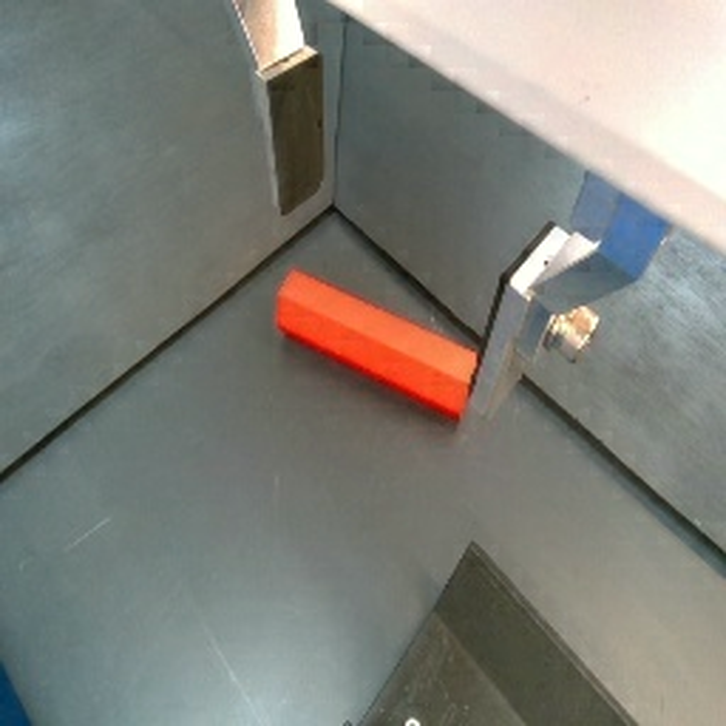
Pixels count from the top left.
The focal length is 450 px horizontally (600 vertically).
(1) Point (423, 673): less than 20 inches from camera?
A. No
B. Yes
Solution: B. Yes
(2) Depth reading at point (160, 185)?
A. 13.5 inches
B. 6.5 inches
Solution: A. 13.5 inches
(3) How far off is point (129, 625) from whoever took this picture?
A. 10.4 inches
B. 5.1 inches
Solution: A. 10.4 inches
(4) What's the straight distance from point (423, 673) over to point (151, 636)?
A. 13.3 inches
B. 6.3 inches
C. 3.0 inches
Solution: B. 6.3 inches
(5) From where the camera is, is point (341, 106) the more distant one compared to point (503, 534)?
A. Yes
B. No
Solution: A. Yes
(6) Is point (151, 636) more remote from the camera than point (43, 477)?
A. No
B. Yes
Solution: A. No
